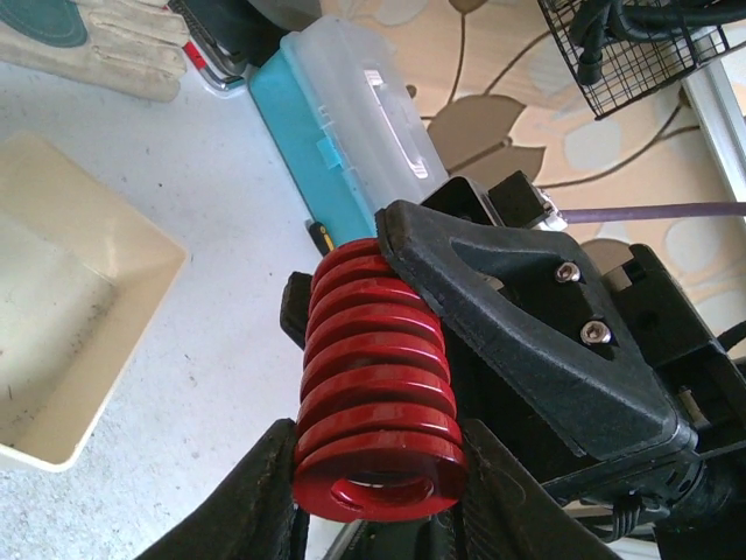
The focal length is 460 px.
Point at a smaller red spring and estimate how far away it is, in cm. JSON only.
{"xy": [379, 455], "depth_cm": 7.2}
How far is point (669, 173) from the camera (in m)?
0.488
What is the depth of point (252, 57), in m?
0.520
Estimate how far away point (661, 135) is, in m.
0.482
